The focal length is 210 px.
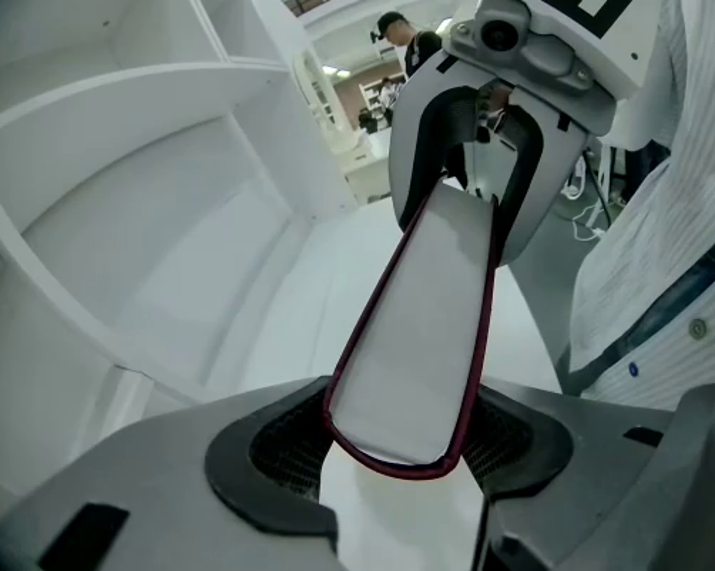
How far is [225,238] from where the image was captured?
53.5 cm

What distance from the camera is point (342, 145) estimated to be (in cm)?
148.2

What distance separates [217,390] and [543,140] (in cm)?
60.6

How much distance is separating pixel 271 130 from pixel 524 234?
792 mm

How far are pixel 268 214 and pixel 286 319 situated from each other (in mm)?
390

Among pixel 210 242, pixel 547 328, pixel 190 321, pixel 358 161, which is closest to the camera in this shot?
pixel 190 321

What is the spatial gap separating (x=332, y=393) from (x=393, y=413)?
0.027 meters

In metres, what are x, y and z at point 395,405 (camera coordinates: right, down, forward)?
(0.015, 0.050, 0.083)

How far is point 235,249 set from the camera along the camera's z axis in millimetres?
561

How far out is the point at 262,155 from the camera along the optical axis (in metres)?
0.666

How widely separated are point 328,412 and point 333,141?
1916 millimetres

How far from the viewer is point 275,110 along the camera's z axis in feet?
1.788

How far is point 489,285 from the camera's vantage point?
103 mm

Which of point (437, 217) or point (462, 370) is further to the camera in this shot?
point (437, 217)

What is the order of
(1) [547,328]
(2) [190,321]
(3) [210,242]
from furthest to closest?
(1) [547,328] → (3) [210,242] → (2) [190,321]

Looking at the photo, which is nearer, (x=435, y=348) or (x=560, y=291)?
(x=435, y=348)

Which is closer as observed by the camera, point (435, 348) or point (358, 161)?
point (435, 348)

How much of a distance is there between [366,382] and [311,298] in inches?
18.99

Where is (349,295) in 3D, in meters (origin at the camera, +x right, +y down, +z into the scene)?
(-0.018, 0.023, 0.499)

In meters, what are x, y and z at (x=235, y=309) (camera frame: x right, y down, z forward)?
(-0.310, 0.063, 0.523)

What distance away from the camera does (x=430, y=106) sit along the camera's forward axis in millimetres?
95

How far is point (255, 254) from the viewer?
0.624 metres

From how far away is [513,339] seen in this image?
24.9cm
